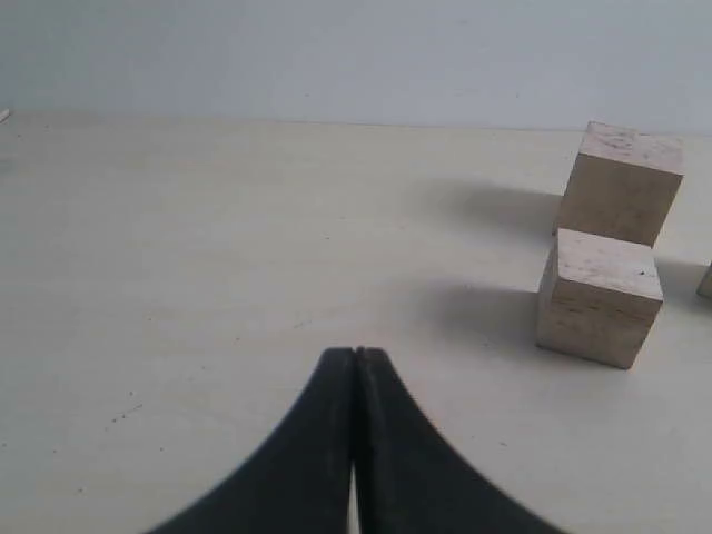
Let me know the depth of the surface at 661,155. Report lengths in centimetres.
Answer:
42.3
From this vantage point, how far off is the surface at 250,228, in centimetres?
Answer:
47.4
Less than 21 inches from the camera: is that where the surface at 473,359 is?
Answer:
Yes
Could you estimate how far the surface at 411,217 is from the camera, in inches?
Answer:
19.5
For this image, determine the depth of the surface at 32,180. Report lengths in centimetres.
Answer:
52.7
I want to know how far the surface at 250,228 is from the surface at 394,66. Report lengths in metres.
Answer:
0.284
